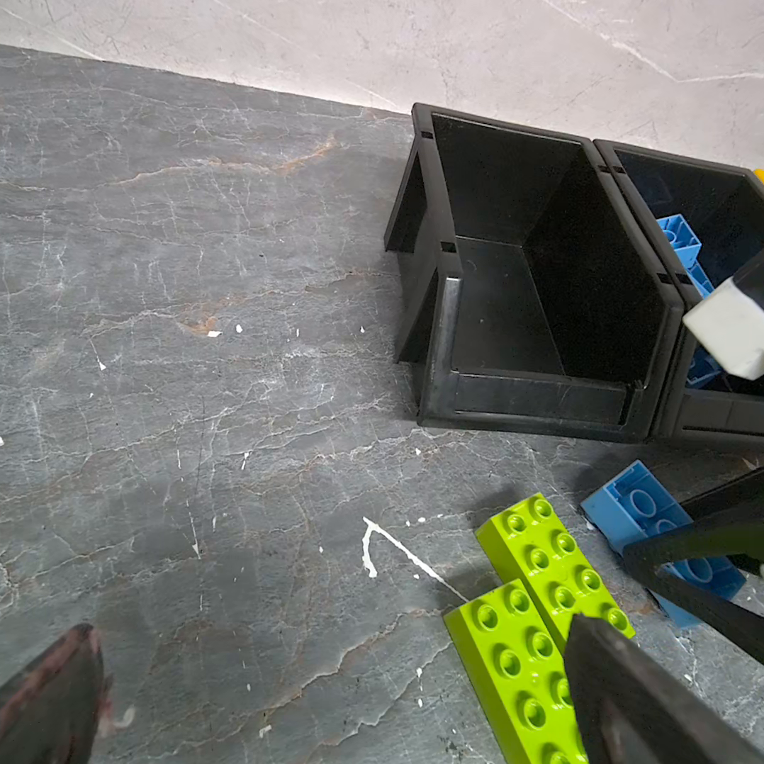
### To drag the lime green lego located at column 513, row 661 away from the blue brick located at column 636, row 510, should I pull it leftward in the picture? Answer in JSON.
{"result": "yes"}

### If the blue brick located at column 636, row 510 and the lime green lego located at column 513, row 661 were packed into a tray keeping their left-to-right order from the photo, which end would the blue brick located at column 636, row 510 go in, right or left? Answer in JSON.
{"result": "right"}

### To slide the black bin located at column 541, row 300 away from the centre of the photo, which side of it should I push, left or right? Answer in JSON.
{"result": "left"}

